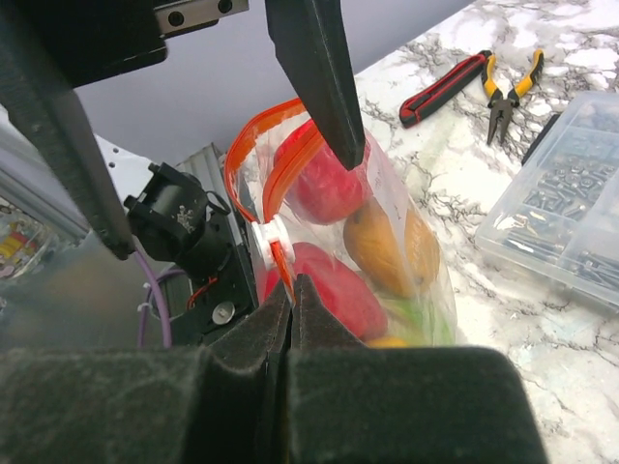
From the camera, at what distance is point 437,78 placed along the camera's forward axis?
0.550 metres

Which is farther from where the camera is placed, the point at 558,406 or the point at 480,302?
the point at 480,302

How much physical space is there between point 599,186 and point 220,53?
1.814 ft

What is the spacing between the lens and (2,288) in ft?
2.223

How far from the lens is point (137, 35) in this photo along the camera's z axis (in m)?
0.136

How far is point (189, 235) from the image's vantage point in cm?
41.4

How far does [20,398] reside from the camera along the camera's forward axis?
0.031m

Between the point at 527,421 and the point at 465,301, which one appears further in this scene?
the point at 465,301

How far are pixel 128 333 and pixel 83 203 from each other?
45.8 centimetres

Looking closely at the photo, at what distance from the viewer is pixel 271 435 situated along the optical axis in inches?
2.38

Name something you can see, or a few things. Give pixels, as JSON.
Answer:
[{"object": "zip-top bag", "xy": [372, 184]}, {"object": "red toy", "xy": [324, 184]}, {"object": "zipper", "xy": [275, 188]}]

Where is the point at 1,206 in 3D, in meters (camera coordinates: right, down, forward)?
(-0.518, -0.046, 0.626)

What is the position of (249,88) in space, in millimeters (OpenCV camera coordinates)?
(-111, -256, 666)

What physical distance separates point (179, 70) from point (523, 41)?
1.699ft

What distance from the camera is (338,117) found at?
11.4 centimetres

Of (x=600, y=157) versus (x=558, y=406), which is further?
(x=600, y=157)

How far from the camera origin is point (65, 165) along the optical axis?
93mm

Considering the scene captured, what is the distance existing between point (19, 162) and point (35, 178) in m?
0.032
